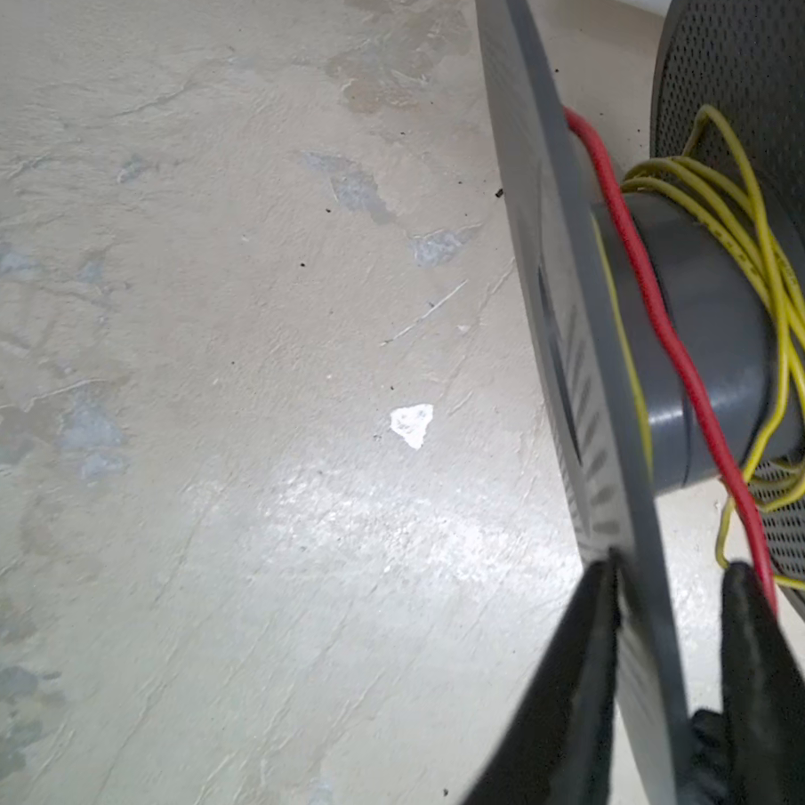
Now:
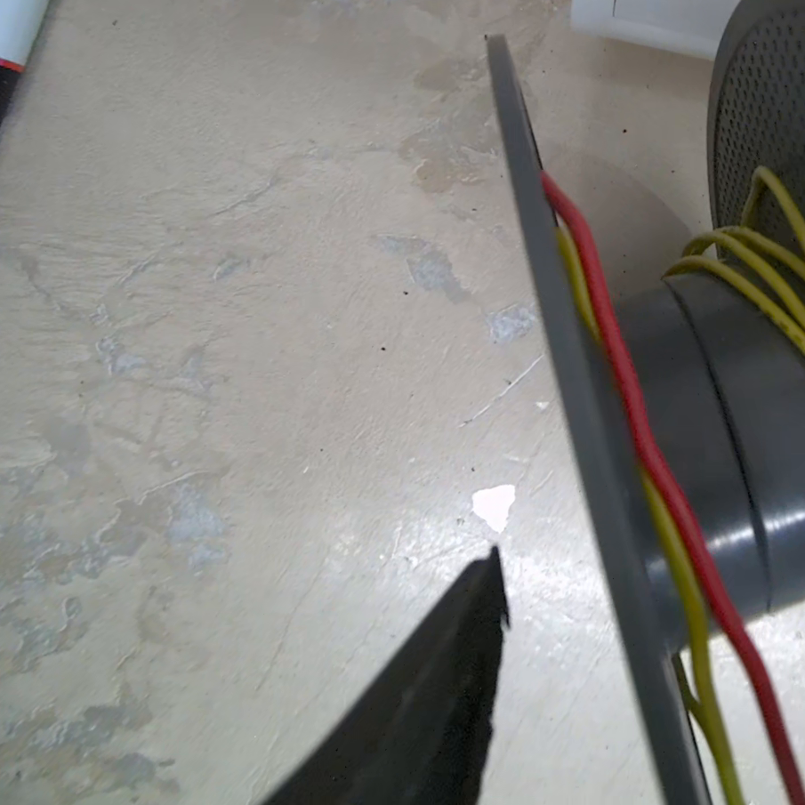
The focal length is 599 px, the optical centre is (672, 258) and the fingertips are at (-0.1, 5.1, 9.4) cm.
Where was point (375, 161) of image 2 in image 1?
[300, 75]
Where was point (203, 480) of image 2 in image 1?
[99, 389]
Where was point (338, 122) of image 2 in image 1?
[261, 31]
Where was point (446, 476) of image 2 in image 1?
[365, 393]
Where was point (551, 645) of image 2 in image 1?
[464, 557]
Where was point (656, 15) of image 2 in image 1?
out of view
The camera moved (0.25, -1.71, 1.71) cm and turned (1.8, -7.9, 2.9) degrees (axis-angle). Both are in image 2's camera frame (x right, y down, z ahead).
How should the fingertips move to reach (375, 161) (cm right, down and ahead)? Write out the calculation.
In image 1: (300, 75)
Lens distortion: small, but non-square pixels can throw off triangulation
Depth by eye ≈ 23.8 cm
Right of the camera ≈ -11.7 cm
Down from the camera ≈ -3.6 cm
Offset = (right, down, depth) - fingertips = (-11.7, -3.6, 23.8) - (-0.1, 5.1, 9.4) = (-11.6, -8.7, 14.4) cm
Between the fingers? no
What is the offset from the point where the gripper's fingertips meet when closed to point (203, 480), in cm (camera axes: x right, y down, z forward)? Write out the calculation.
In image 1: (99, 389)
Lens distortion: small, but non-square pixels can throw off triangulation
Depth by eye ≈ 22.7 cm
Right of the camera ≈ -17.8 cm
Down from the camera ≈ 7.9 cm
Offset = (right, down, depth) - fingertips = (-17.8, 7.9, 22.7) - (-0.1, 5.1, 9.4) = (-17.7, 2.8, 13.3) cm
Between the fingers? no
